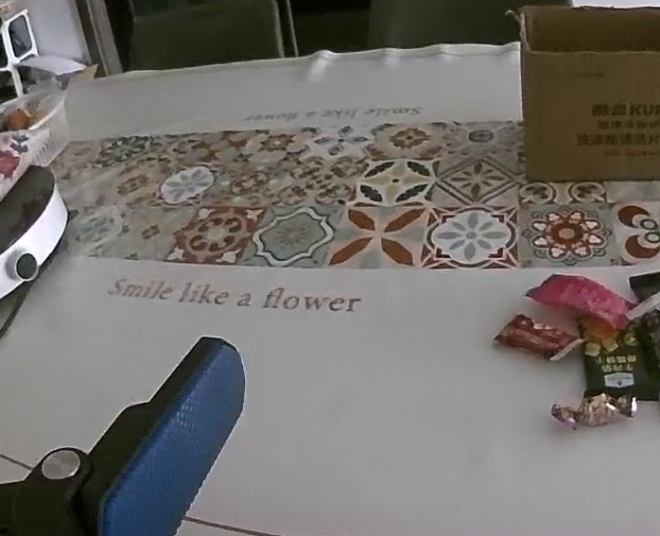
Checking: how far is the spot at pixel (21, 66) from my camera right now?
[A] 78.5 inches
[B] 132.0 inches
[A] 78.5 inches
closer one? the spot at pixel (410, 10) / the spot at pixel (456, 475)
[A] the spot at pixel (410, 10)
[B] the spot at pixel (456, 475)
[B] the spot at pixel (456, 475)
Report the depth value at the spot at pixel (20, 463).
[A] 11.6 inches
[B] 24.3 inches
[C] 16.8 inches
[C] 16.8 inches
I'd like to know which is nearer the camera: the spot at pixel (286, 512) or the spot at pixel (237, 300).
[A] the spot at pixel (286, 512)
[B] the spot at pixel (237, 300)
[A] the spot at pixel (286, 512)
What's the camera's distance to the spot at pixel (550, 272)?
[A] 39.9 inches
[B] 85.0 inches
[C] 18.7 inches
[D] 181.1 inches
[C] 18.7 inches
